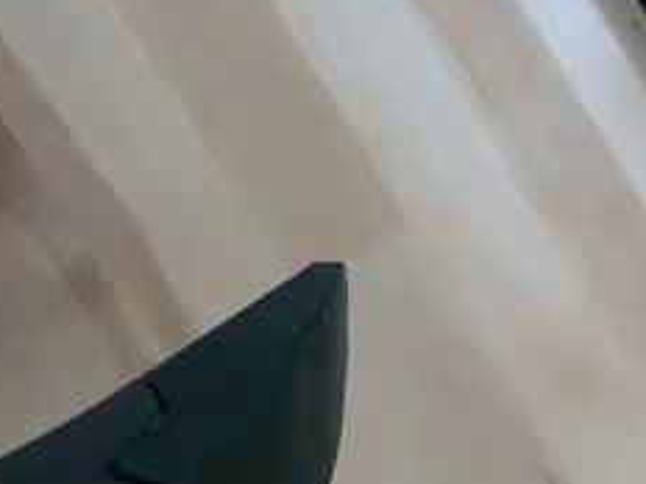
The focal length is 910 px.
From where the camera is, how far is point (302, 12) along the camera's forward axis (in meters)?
0.294

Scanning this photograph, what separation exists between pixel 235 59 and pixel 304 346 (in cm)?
21.1

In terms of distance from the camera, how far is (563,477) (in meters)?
0.295

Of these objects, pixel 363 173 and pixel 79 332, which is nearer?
pixel 79 332

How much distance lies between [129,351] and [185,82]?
80mm

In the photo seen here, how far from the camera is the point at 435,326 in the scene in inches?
11.42

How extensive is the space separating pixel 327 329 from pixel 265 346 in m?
0.011

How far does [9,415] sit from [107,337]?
0.097 feet

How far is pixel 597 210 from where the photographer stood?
1.046 ft

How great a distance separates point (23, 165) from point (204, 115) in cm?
5.2

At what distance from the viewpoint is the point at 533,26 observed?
0.324m

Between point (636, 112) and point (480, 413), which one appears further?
point (636, 112)

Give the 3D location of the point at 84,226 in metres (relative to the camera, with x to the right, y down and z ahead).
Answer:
(-0.064, -0.005, 0.262)

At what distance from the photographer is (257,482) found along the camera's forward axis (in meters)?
0.076

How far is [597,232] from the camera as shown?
12.48 inches

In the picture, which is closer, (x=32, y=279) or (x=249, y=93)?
(x=32, y=279)

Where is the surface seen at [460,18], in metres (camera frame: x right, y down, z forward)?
(0.049, -0.080, 0.315)

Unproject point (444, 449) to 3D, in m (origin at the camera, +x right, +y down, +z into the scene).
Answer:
(0.038, 0.063, 0.283)

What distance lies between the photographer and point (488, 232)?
0.302 metres

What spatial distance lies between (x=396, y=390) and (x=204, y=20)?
0.128 meters

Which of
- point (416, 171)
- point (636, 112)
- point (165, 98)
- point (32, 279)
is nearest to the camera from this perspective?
point (32, 279)

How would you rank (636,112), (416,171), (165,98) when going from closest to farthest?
(165,98), (416,171), (636,112)

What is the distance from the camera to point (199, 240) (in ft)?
0.889
